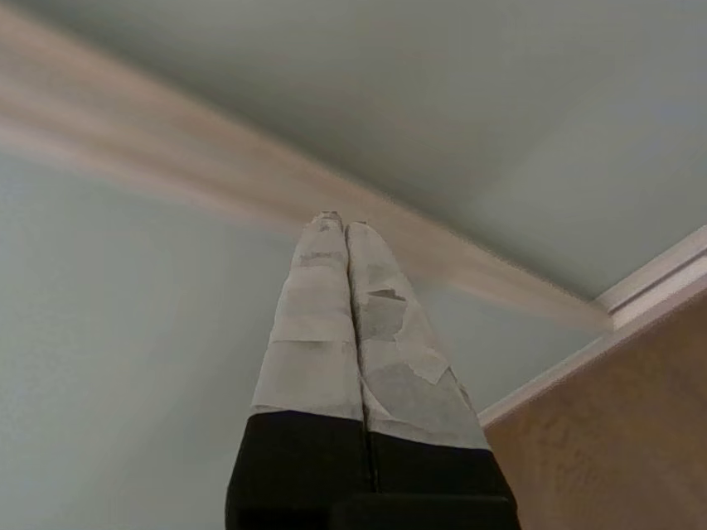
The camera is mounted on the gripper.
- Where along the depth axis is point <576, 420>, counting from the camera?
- 31.0 in from the camera.
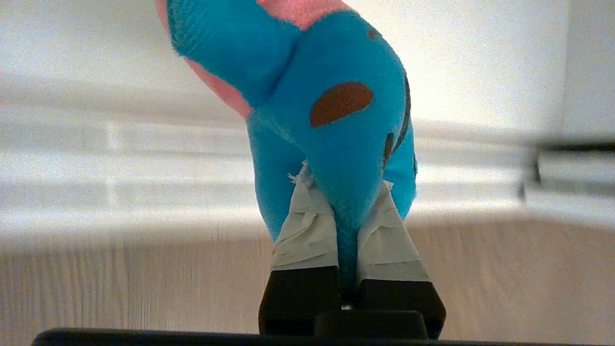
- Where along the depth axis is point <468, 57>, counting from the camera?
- 15.0 in from the camera.
